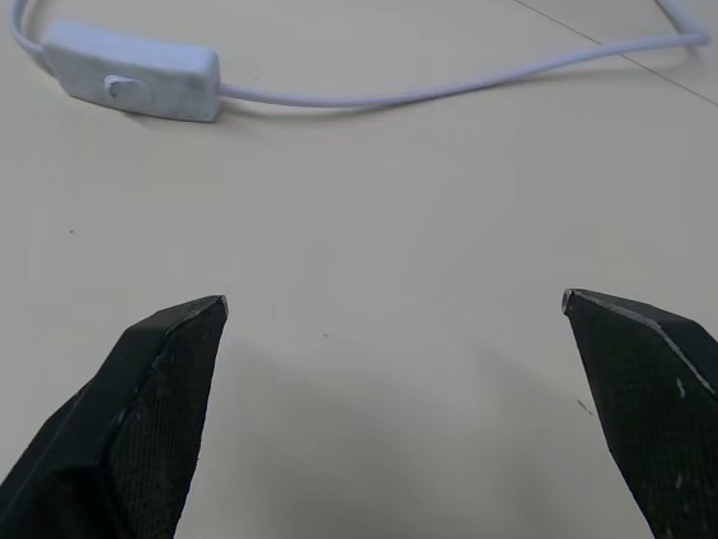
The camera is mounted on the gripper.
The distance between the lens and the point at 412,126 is 202 millimeters.
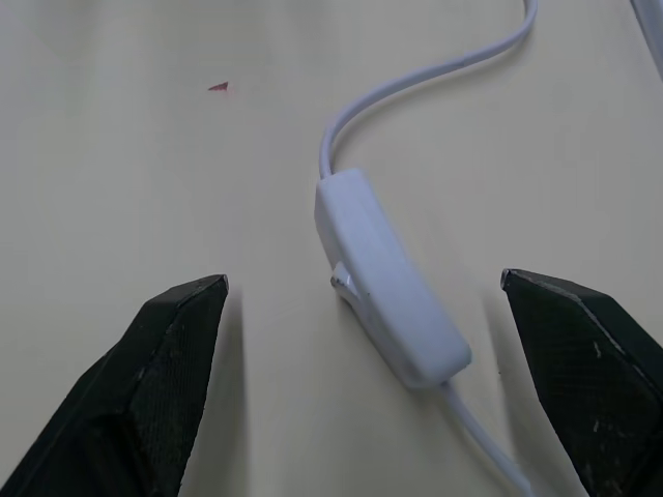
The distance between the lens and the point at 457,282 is 114 millimeters.
